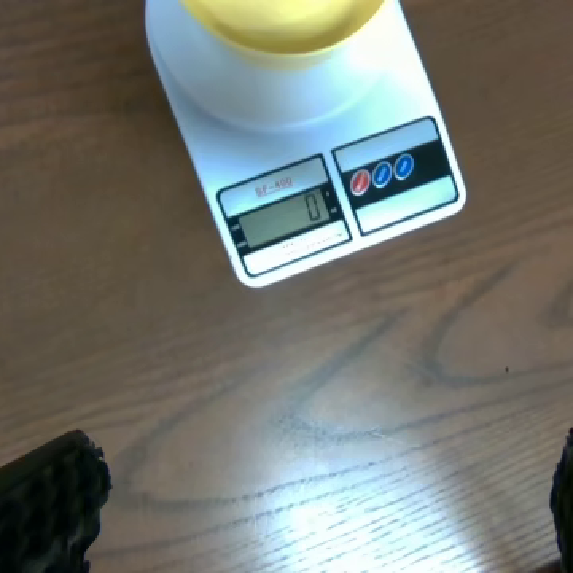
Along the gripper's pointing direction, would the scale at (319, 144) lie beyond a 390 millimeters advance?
no
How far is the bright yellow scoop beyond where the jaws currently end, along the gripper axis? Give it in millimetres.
243 millimeters
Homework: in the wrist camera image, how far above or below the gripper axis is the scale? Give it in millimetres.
up by 13 millimeters
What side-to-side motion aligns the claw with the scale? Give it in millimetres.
left by 9 millimeters
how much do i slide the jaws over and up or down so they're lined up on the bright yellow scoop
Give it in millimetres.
left by 32 millimeters, up by 76 millimeters
